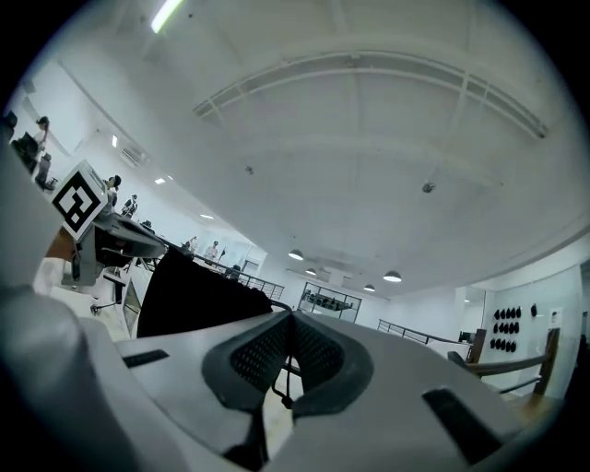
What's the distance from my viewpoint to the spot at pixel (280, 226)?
The depth is 4.99 m.
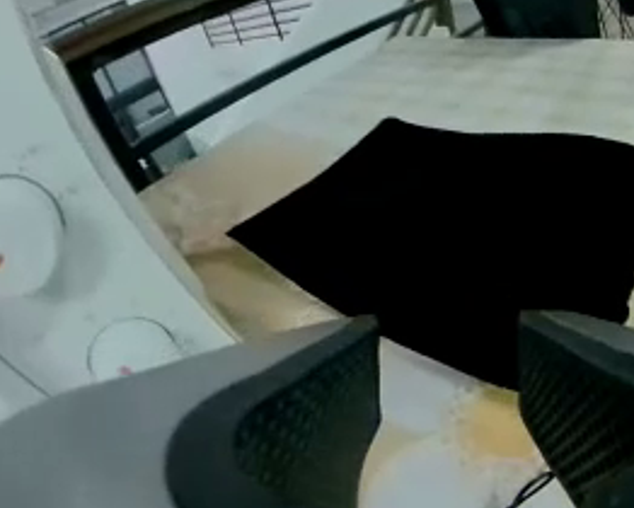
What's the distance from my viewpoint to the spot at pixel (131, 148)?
The depth is 0.67 m.
